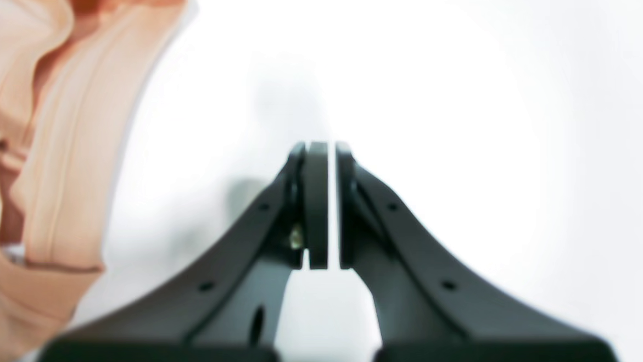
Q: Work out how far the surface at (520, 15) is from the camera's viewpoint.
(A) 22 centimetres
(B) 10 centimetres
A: (A)
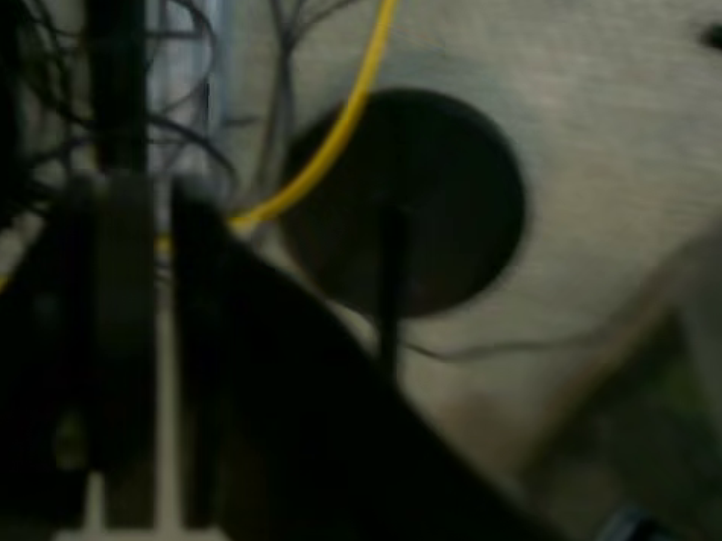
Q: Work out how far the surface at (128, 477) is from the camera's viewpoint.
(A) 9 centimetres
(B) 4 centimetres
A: (A)
